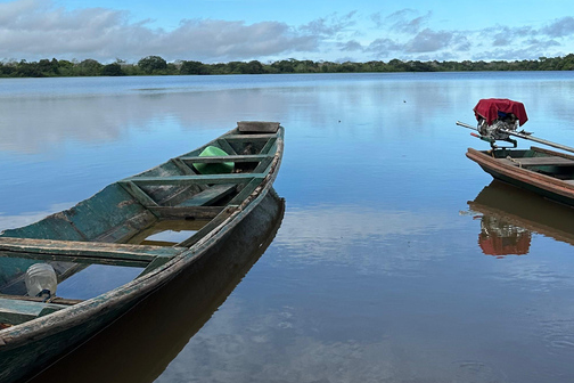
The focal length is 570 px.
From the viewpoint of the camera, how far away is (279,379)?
15.0ft

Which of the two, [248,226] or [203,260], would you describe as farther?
[248,226]

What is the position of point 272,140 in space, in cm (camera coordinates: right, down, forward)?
(-33, -113, 1263)

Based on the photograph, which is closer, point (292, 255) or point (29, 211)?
point (292, 255)

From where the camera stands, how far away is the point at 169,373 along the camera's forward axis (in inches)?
189

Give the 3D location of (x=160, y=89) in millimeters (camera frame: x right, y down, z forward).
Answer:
(-14191, -11355, 61956)

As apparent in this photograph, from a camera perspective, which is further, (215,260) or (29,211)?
(29,211)

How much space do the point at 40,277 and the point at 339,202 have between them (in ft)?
20.5

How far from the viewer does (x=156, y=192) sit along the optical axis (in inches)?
362

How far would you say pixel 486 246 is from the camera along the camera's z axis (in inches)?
312

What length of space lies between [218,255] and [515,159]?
22.8 feet

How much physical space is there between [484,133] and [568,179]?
5.74ft

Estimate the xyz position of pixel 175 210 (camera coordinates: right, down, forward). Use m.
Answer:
(-1.68, 0.28, 8.48)

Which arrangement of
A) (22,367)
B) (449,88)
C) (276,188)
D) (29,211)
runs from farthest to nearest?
(449,88), (276,188), (29,211), (22,367)

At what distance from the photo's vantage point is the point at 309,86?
6829cm

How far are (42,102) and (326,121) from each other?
23866mm

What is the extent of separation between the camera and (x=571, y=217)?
9499 millimetres

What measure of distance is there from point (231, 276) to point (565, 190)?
551 cm

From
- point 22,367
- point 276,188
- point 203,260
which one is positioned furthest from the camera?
point 276,188

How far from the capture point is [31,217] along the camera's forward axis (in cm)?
930

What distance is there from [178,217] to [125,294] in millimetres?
4396

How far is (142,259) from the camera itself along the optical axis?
5218mm

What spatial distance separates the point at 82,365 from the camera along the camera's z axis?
4768 millimetres
